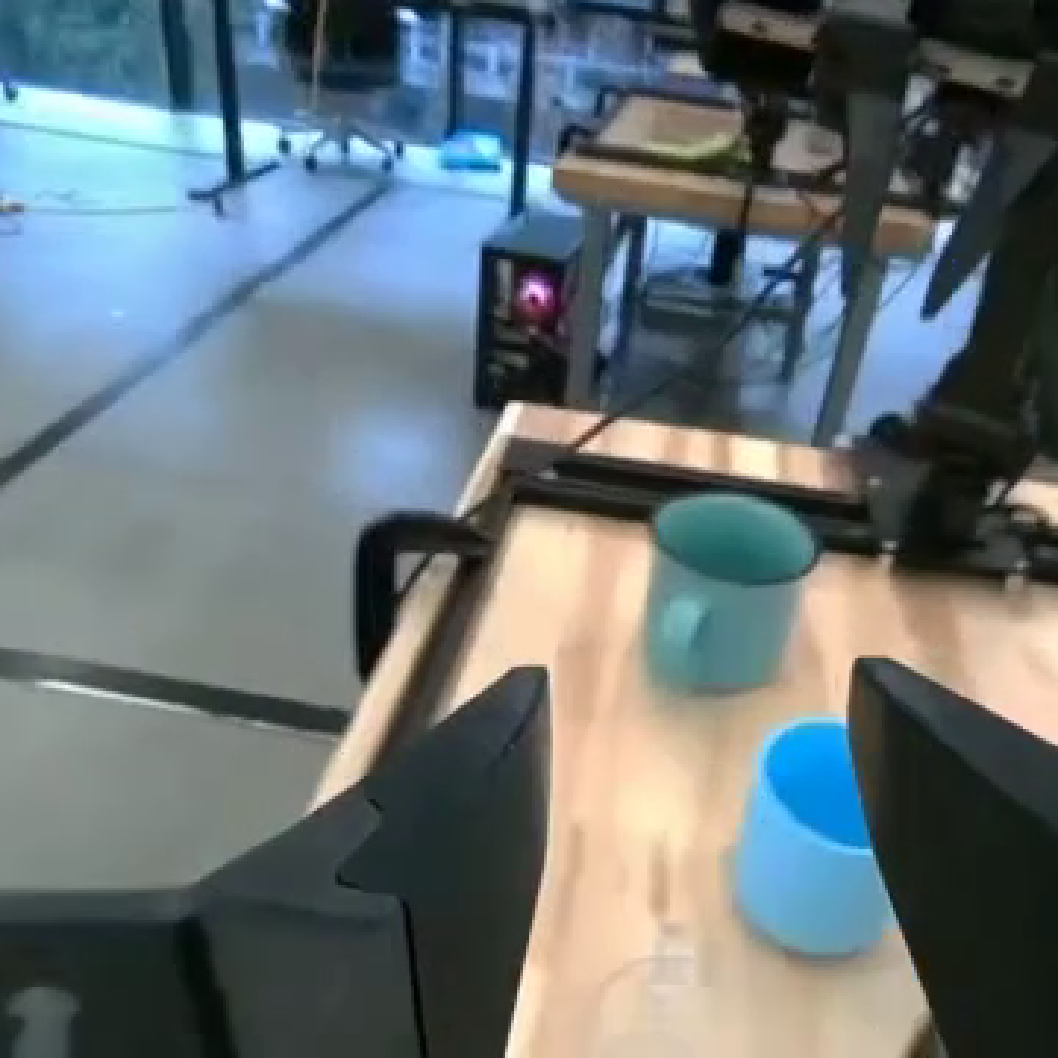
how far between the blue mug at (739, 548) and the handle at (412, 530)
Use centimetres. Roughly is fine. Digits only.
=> 23
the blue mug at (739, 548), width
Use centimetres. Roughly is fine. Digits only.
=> 9
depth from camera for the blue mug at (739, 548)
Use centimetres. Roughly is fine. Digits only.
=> 64
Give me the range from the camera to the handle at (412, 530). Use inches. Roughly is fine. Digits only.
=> 27
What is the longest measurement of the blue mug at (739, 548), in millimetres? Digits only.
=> 132
